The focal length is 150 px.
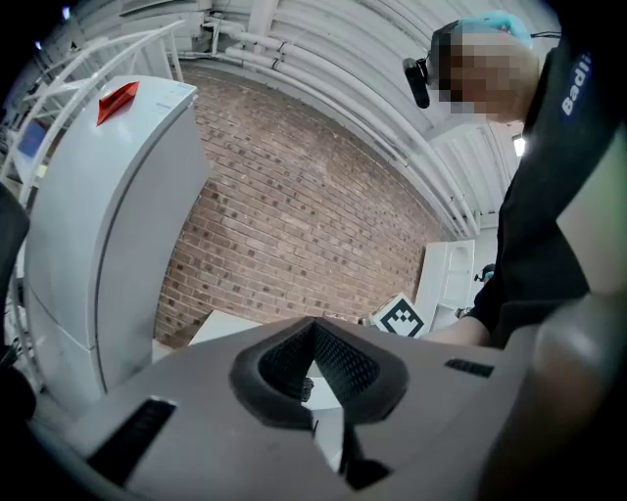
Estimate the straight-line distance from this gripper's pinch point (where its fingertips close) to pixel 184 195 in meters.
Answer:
0.81

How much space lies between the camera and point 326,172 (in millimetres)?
1087

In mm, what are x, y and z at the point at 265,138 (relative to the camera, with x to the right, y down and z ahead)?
(-349, -793, 905)

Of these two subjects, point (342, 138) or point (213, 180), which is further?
point (342, 138)

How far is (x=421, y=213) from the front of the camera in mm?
1622

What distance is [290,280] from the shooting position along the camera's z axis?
95.0 cm

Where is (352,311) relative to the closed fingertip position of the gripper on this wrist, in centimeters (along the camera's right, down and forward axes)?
(31.2, 47.5, 102.0)

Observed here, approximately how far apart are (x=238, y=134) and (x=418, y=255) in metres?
2.12

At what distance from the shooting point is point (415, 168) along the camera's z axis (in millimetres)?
1373

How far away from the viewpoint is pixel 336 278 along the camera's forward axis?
3.555 feet

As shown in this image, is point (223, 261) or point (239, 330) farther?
point (223, 261)

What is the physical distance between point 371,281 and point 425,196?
1.48 meters

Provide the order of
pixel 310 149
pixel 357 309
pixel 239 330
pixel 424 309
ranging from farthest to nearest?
pixel 424 309, pixel 357 309, pixel 310 149, pixel 239 330

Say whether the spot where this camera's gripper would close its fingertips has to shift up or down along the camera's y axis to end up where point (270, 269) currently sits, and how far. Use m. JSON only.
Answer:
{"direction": "down", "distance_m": 0.088}

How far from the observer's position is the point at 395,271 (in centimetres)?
134.6

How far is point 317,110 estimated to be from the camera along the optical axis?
1094 millimetres

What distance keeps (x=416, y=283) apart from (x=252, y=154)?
2.04 metres

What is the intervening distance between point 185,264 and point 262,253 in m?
0.47

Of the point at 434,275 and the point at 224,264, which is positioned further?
the point at 434,275

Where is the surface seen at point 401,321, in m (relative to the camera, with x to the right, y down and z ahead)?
(0.121, 0.103, 0.174)

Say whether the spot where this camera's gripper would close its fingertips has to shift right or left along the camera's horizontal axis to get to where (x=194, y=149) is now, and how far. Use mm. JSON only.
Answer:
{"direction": "left", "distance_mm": 495}

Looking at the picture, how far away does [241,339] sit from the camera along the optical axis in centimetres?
7.0

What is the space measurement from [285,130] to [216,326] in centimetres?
137.9

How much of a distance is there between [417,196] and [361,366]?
2164 mm

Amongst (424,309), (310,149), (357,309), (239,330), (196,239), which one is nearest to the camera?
(239,330)

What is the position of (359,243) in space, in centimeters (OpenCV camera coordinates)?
(37.6, -3.3, 117.7)

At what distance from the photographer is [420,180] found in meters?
1.43
